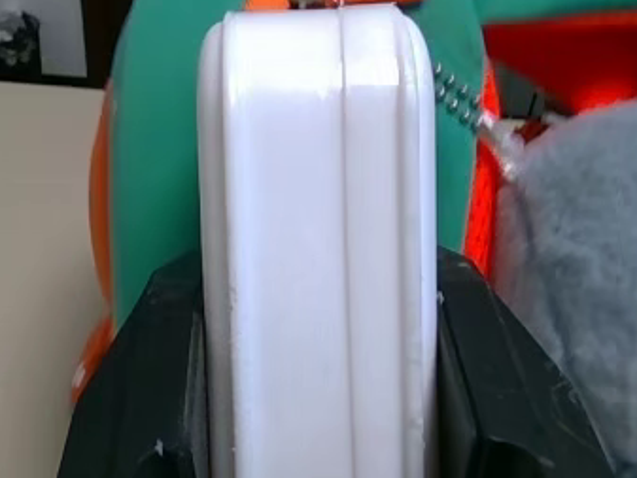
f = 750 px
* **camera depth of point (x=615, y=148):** 15.5 cm
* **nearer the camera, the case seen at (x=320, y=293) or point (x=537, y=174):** the case seen at (x=320, y=293)
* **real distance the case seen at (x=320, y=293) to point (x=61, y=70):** 244.1 cm
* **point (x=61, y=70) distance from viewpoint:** 232.6 cm
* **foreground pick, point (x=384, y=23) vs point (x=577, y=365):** point (x=384, y=23)
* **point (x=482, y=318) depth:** 10.0 cm
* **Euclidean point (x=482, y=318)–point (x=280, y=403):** 2.9 cm
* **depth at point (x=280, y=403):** 9.4 cm
